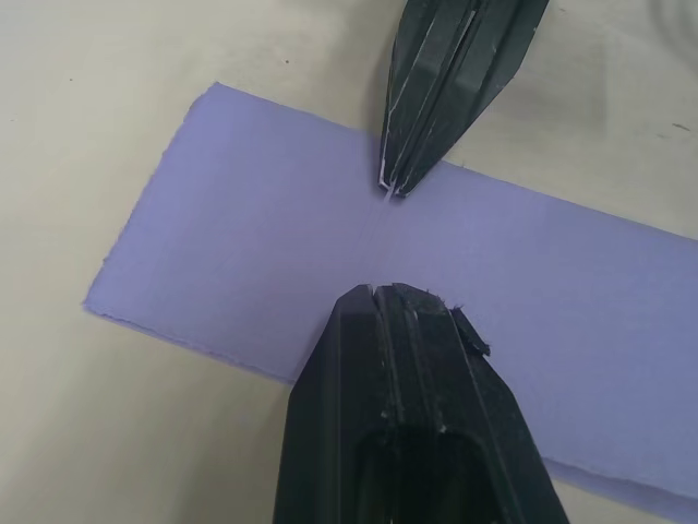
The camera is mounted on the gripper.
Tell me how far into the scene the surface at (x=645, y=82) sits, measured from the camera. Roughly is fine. 14 cm.
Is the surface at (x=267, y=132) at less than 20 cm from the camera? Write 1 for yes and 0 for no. 1
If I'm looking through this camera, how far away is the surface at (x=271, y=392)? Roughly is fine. 9 cm.
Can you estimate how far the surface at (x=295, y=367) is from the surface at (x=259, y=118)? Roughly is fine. 7 cm.
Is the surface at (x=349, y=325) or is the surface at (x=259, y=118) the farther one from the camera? The surface at (x=259, y=118).
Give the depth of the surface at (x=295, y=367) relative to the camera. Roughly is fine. 9 cm.
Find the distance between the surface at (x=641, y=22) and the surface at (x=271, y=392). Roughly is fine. 17 cm.
